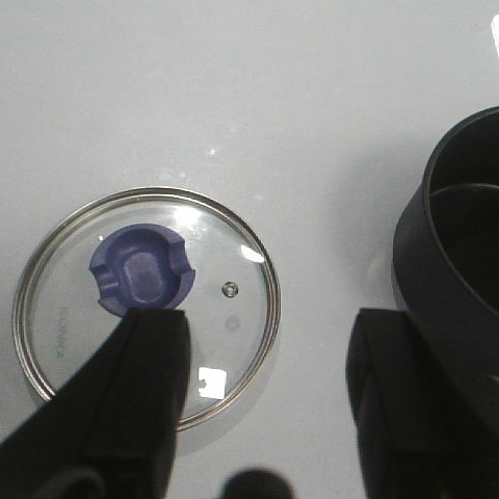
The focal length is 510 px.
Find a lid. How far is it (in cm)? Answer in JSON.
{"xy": [150, 246], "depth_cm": 31.0}
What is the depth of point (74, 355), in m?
0.33
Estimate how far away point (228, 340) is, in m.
0.34
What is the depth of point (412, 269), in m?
0.32
